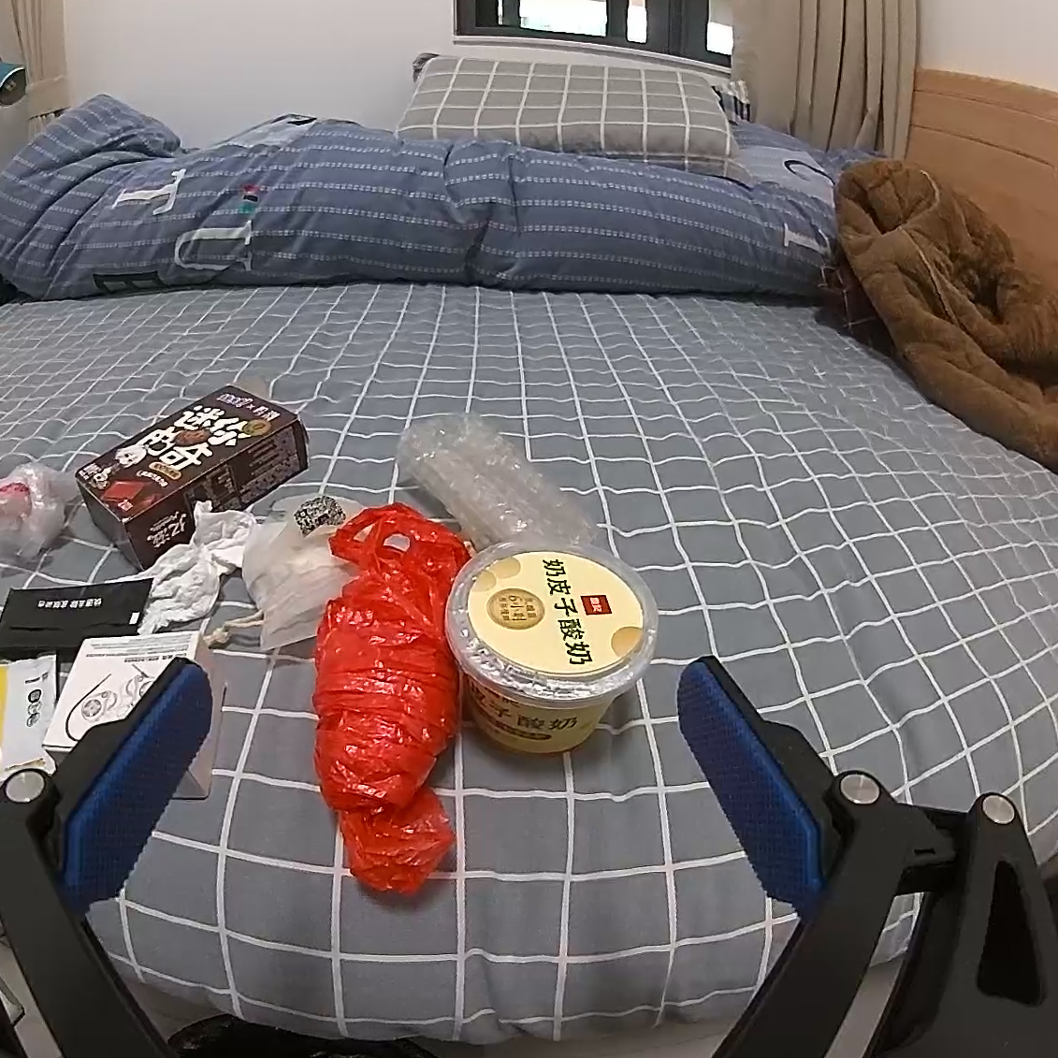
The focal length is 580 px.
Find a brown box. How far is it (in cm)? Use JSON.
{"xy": [231, 448], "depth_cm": 36.7}
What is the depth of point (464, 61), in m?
0.921
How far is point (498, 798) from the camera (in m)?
0.224
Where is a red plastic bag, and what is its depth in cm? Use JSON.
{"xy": [387, 675], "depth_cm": 22.0}
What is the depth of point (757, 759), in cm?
7.6
